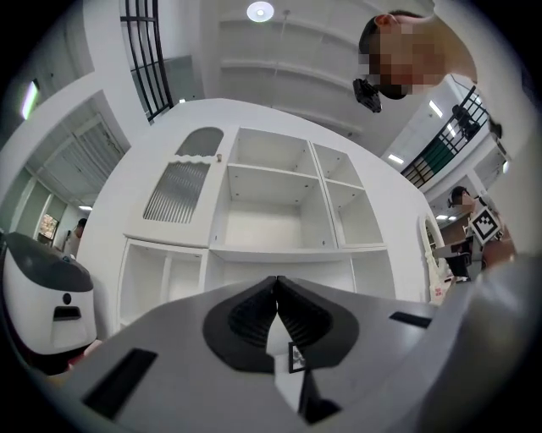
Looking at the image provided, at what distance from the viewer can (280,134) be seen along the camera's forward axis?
2.065 ft

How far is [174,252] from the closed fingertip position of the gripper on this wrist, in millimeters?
349

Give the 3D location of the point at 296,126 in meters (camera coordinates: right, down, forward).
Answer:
(0.267, -1.014, 1.256)

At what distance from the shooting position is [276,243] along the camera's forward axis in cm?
60.1

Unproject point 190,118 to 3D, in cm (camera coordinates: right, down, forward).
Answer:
(-97.6, -115.9, 114.2)

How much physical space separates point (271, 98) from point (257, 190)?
13.525 feet

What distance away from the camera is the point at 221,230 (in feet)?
1.516

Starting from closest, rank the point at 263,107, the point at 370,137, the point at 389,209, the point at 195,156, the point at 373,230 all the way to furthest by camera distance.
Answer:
the point at 195,156, the point at 373,230, the point at 389,209, the point at 263,107, the point at 370,137

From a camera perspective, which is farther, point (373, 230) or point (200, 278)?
point (373, 230)

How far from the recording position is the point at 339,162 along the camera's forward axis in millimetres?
771

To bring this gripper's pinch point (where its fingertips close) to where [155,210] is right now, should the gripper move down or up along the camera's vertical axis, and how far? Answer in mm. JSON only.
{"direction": "up", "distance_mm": 71}

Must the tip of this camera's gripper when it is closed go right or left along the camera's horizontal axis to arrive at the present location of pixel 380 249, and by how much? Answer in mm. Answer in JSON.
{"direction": "right", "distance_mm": 442}

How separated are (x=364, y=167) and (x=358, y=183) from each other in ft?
2.427

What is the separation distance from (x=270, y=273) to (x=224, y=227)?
30.5 cm

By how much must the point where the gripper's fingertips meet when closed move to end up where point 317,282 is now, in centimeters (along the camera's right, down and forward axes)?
(21.5, 28.3, 47.6)

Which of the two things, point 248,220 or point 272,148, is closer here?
point 248,220

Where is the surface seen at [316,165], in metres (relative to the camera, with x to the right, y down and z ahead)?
(0.205, -0.242, 0.566)

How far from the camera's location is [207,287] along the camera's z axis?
291 millimetres

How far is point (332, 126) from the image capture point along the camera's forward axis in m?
3.632

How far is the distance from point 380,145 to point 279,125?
4998 millimetres

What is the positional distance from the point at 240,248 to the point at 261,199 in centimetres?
36.4

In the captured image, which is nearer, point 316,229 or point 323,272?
point 316,229

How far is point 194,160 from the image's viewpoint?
16.38 inches

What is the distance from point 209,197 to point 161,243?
0.195 meters

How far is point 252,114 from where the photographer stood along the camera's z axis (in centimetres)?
128.1

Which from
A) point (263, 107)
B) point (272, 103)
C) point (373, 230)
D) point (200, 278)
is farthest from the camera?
point (272, 103)

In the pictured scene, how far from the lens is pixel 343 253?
1.353 feet
